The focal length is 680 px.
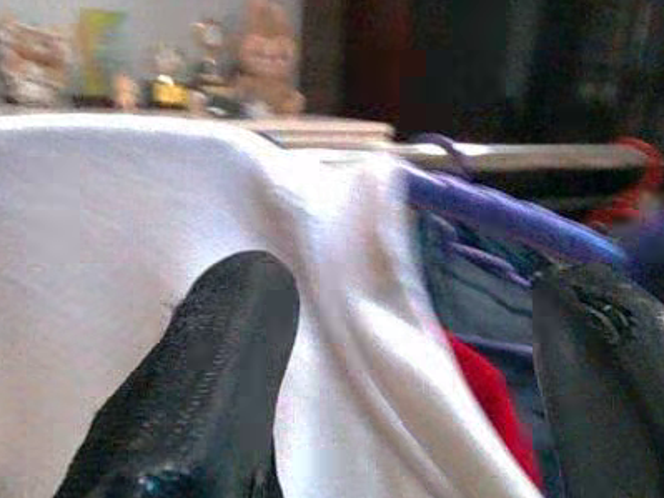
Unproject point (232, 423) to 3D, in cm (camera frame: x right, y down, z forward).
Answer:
(-0.9, 1.7, 6.6)

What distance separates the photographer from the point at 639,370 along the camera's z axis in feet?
0.223

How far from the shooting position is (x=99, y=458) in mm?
63

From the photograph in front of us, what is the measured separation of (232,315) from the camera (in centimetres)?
7.8

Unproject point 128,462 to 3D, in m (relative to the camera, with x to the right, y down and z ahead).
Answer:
(-0.018, 0.019, 0.061)

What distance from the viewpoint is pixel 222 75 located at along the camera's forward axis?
3.883ft

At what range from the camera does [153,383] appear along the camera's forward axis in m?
0.069

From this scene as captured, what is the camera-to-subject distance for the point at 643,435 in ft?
0.214

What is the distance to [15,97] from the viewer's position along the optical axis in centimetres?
103.9

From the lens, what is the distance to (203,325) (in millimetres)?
76

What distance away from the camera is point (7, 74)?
103.4 centimetres

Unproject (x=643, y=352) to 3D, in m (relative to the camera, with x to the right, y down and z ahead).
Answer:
(0.032, 0.011, 0.069)
